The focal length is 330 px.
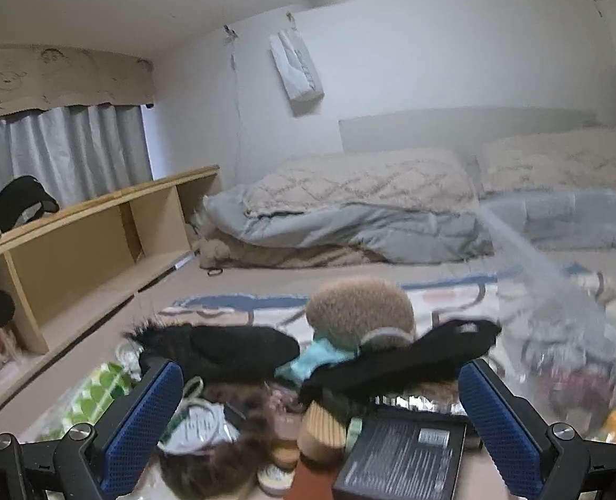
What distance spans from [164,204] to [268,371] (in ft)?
3.06

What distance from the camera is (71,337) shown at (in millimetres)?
614

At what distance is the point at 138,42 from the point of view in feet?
3.47

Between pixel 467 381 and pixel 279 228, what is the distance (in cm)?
81.4

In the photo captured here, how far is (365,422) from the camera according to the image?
0.935 feet

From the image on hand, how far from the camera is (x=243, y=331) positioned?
0.43 m

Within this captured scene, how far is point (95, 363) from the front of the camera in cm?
52.2

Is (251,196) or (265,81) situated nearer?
(251,196)

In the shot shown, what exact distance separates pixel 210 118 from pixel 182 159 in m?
0.24

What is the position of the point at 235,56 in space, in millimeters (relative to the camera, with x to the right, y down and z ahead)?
(-321, -844, 1215)

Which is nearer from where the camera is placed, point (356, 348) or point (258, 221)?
point (356, 348)

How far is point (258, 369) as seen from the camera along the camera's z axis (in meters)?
0.38

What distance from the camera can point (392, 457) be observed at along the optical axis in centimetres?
23.4

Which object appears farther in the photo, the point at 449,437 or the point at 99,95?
the point at 99,95

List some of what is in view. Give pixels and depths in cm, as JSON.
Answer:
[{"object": "tan brush", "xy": [362, 311], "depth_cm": 40.3}, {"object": "bed", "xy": [373, 206], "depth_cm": 83.9}, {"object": "black box", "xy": [402, 464], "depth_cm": 22.3}, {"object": "black sock", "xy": [404, 354], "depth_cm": 32.4}, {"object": "rug", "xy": [235, 303], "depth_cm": 69.3}]

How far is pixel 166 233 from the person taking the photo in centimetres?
115.4

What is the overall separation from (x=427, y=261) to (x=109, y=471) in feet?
2.63

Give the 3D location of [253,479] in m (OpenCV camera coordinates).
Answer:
(-0.059, 0.236, 0.273)
